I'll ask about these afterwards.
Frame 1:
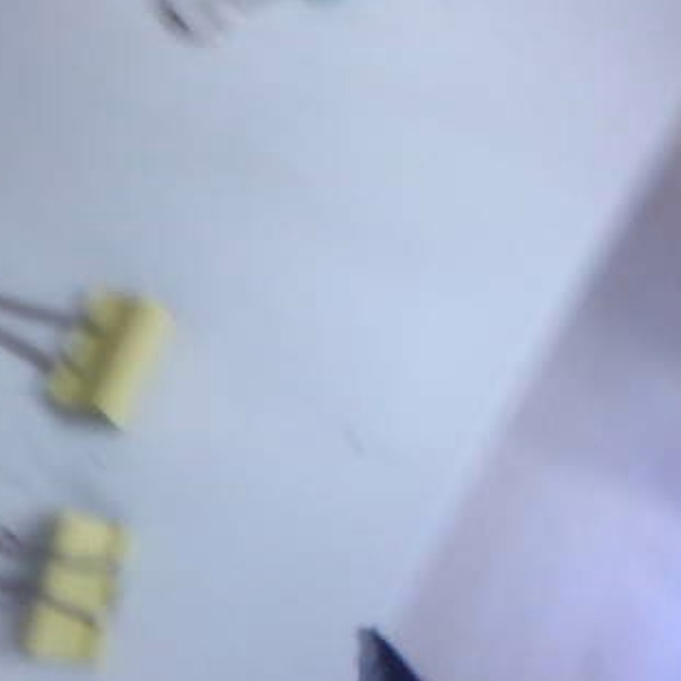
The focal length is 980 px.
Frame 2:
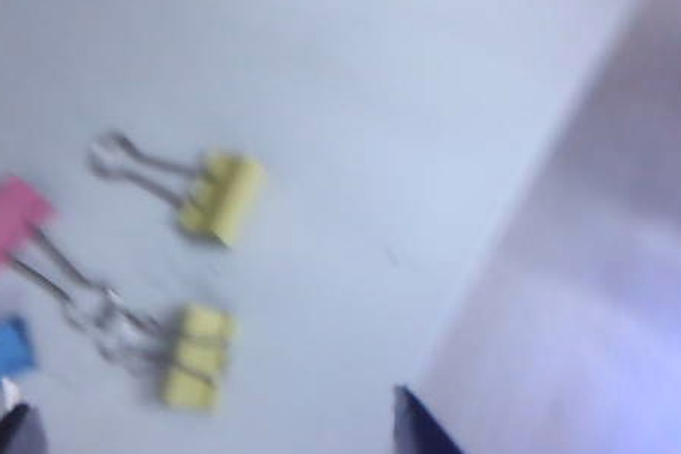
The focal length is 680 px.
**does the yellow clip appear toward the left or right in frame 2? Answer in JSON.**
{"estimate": "left"}

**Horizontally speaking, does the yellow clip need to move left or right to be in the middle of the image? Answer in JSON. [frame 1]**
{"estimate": "right"}

